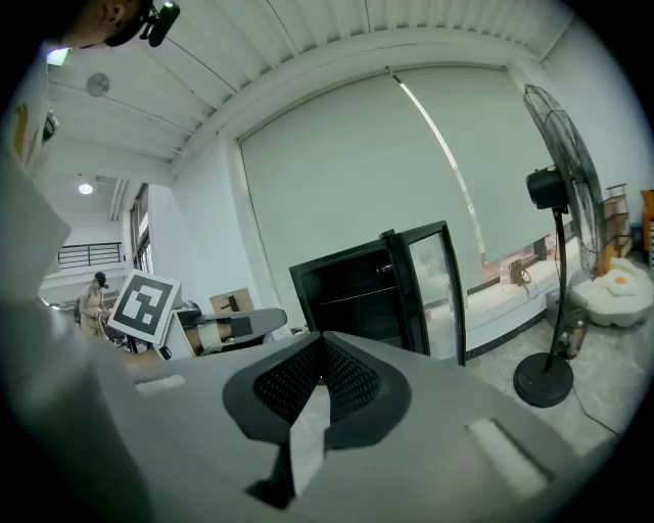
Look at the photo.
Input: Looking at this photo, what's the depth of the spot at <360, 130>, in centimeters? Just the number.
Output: 97.0
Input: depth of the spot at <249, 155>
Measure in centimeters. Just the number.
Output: 130.8
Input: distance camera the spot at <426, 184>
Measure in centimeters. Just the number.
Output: 88.7
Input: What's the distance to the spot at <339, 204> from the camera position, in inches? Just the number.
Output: 42.4
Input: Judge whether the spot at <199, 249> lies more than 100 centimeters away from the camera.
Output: Yes.
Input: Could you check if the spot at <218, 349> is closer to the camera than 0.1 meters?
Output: No.
